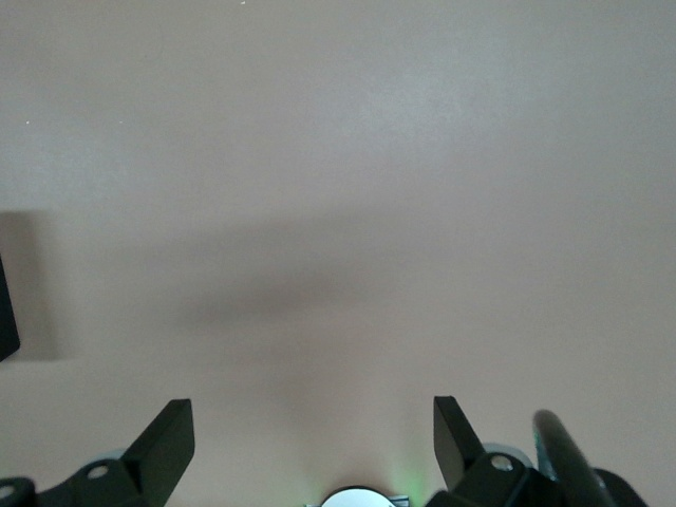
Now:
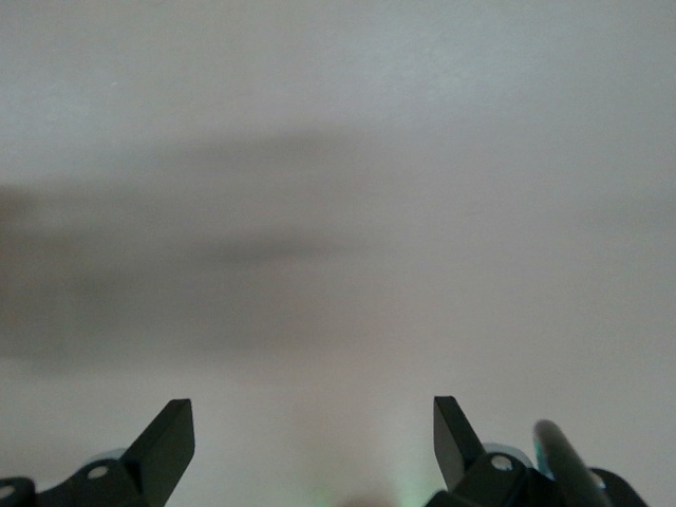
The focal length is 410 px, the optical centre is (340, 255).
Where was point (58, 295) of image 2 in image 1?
[80, 296]
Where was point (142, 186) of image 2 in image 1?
[146, 198]
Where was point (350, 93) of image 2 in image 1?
[302, 110]
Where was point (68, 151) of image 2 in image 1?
[88, 175]
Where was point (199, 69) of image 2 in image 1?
[186, 103]
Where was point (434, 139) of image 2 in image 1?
[371, 139]
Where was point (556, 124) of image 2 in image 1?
[464, 118]
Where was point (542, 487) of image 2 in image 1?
on the gripper
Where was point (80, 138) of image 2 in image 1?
[98, 164]
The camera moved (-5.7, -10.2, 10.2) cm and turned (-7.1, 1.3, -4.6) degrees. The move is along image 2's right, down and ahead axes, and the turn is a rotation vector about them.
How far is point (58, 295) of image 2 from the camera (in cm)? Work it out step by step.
In image 1: (80, 296)
Lens distortion: small
Corrected for the turn = (80, 296) rotated by (7.1, -1.3, 4.6) degrees = (67, 224)
Disparity in y = 224 − 295 = -71 px
Pixels from centre = 224 − 255 = -31 px
Depth = (focal length × move down − pixels from centre × move ahead) ÷ disparity = (410 × (-10.2) − (-31) × 10.2) ÷ (-71) = (-4182 − (-316.2)) ÷ (-71) = -3865.8 ÷ (-71) = 54.4 cm
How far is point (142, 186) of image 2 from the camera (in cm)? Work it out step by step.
In image 1: (146, 198)
Lens distortion: small
Corrected for the turn = (146, 198) rotated by (7.1, -1.3, 4.6) degrees = (136, 128)
Disparity in y = 128 − 186 = -58 px
Pixels from centre = 128 − 255 = -127 px
Depth = (focal length × move down − pixels from centre × move ahead) ÷ disparity = (410 × (-10.2) − (-127) × 10.2) ÷ (-58) = (-4182 − (-1295.4)) ÷ (-58) = -2886.6 ÷ (-58) = 49.8 cm
